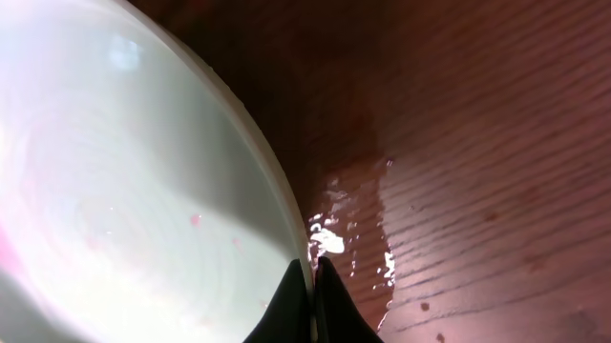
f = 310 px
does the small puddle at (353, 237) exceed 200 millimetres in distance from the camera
nope
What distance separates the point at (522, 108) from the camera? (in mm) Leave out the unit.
109
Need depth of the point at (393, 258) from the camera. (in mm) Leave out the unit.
136
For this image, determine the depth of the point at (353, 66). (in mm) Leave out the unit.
110
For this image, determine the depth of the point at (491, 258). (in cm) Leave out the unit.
13.1
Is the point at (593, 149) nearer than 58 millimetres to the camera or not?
nope
